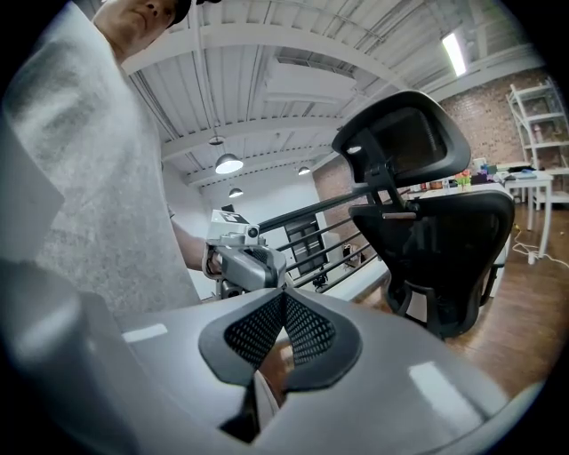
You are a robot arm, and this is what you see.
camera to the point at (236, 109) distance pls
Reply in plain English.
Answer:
1.93 metres or so.
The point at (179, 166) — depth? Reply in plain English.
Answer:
Looks like 2.95 metres.
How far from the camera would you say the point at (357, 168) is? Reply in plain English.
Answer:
0.37 metres.
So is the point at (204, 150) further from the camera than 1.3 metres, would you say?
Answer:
yes
